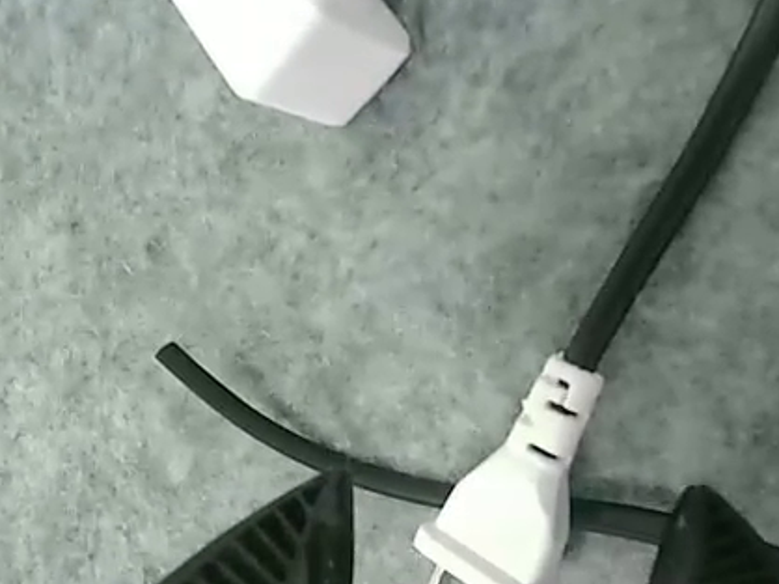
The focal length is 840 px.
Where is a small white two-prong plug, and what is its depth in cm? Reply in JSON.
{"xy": [504, 519], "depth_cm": 13.1}
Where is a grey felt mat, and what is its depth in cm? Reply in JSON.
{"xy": [92, 254], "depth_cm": 19.1}
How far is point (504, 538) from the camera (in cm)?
13.1
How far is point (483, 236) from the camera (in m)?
0.143
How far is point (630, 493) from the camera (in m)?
0.135
